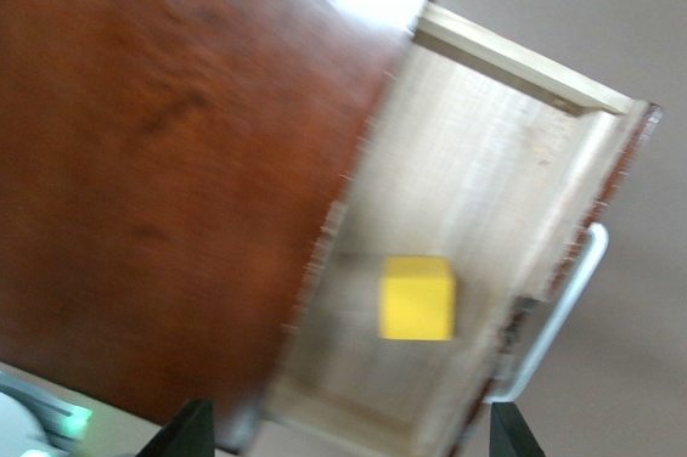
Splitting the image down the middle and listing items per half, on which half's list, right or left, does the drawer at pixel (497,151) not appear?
Left

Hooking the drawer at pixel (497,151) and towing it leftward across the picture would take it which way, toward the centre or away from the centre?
Toward the centre

